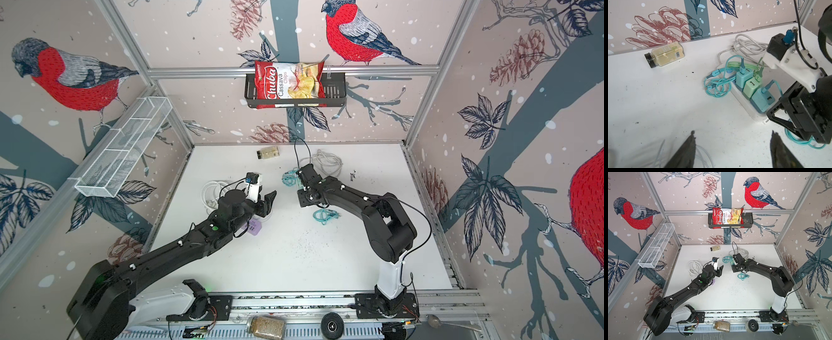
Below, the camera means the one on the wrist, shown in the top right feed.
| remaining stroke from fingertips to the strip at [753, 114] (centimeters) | 15 |
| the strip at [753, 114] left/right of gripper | right |
